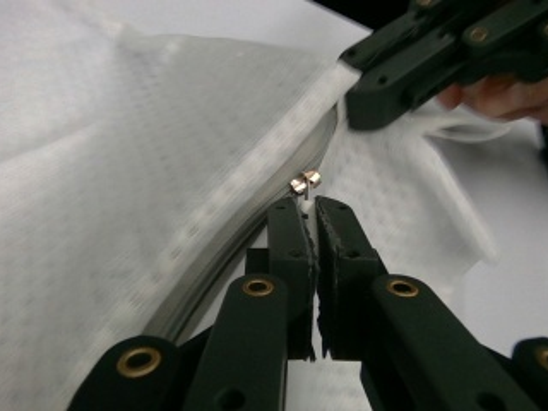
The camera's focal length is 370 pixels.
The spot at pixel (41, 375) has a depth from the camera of 0.085 m.
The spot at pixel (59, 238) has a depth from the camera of 0.126 m.
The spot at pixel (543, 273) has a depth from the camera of 0.198 m.
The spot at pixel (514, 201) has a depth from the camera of 0.231 m.
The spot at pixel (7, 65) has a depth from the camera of 0.165 m.
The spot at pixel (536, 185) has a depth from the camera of 0.251 m.
